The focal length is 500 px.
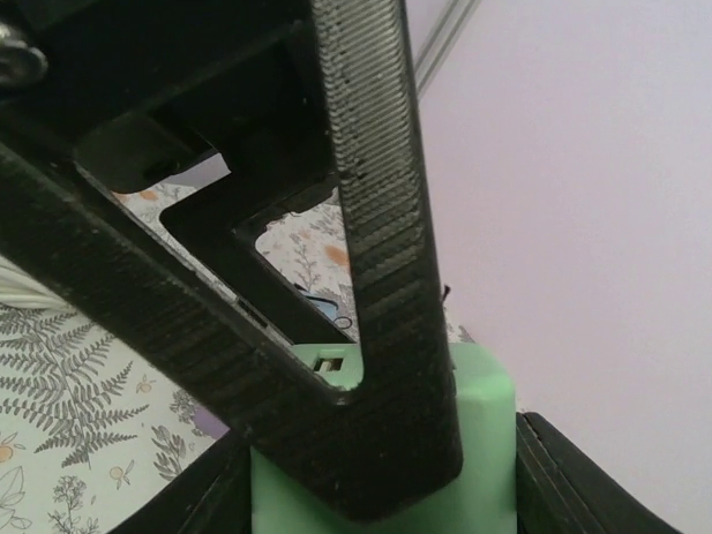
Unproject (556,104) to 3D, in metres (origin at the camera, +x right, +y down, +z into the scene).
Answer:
(0.254, -0.205, 0.611)

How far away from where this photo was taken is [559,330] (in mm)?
610

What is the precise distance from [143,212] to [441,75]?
471 mm

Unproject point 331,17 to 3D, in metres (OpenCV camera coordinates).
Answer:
(-0.003, -0.027, 0.053)

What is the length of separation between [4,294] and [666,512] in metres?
0.667

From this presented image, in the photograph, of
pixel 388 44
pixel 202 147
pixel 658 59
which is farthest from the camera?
pixel 658 59

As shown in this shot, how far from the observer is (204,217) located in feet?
0.405

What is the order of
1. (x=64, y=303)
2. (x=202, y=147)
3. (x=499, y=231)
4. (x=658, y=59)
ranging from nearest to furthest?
(x=202, y=147) < (x=64, y=303) < (x=658, y=59) < (x=499, y=231)

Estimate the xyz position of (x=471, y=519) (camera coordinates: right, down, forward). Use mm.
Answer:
(17, 38, 73)

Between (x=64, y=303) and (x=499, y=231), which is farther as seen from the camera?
(x=499, y=231)

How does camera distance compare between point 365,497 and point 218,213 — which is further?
point 218,213

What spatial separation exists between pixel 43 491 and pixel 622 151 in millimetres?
617

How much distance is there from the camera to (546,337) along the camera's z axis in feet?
2.048

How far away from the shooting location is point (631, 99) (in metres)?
0.544

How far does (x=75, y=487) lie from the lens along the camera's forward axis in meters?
0.323

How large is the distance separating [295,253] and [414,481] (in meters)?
0.592

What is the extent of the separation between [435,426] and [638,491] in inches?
24.23

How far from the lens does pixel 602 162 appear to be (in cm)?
56.8

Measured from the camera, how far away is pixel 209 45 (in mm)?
62

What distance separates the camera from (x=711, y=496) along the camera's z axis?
1.598 ft

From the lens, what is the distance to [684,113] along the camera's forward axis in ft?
1.654

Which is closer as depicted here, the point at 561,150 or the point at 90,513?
the point at 90,513

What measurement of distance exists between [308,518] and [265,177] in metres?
0.079
